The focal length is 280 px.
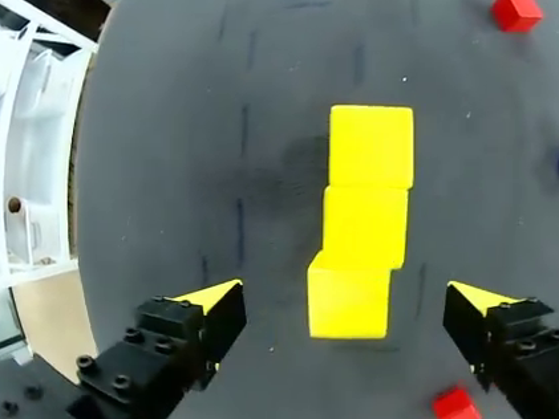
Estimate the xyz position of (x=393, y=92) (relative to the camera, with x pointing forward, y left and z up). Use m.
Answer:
(0.171, -0.078, 0.083)

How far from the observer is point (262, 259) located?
0.203 metres

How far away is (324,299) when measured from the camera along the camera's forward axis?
0.104m

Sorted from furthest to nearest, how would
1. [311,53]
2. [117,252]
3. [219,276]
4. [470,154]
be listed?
[117,252]
[219,276]
[311,53]
[470,154]

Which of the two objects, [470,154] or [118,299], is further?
[118,299]

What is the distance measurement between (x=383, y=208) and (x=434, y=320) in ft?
0.450

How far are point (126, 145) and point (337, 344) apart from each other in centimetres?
25.0

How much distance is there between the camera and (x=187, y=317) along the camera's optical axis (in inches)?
3.10

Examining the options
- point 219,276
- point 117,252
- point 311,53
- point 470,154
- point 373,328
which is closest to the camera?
point 373,328

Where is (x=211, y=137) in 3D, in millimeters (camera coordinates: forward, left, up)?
(209, 54, 54)

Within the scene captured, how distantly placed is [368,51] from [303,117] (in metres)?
0.071

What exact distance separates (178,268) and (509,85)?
1.008 ft

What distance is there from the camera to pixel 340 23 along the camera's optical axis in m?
0.179

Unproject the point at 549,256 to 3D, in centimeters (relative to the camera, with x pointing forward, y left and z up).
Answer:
(14.3, -20.9, -4.6)

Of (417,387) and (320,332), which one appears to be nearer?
(320,332)

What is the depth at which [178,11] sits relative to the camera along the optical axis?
0.219 metres

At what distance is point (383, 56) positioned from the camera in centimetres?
17.2

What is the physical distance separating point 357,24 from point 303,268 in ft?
0.622

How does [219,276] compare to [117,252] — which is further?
[117,252]

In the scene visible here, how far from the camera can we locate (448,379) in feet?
0.563

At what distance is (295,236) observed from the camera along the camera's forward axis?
0.641 feet

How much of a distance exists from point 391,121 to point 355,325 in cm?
8.1

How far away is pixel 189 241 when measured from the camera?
218 millimetres
